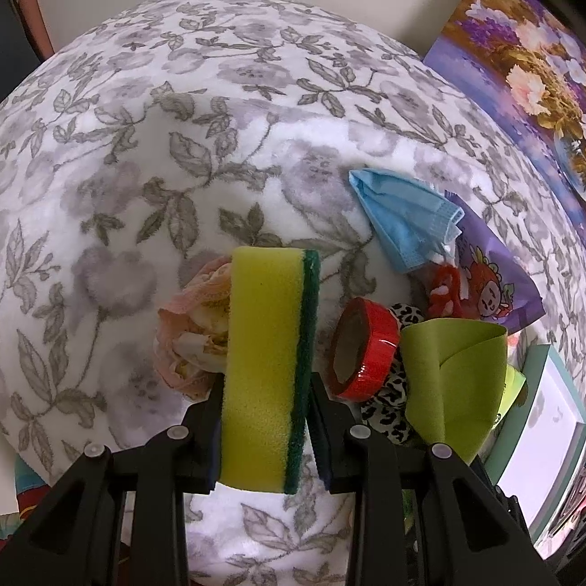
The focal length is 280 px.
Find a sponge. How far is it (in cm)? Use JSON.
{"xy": [274, 283], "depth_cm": 8.8}
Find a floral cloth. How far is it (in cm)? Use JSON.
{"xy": [184, 133], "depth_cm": 18.2}
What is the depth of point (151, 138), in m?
0.179
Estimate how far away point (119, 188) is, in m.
0.172
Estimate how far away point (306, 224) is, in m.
0.181
